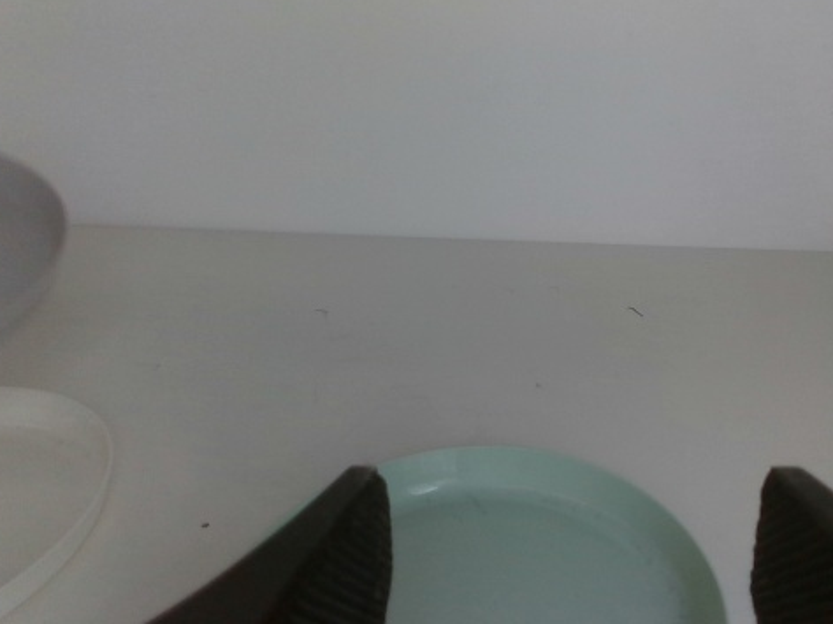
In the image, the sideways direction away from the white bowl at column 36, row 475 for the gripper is right.
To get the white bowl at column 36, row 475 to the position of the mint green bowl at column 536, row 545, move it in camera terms 24.0 centimetres right, 2.1 centimetres down and 4.4 centimetres back.
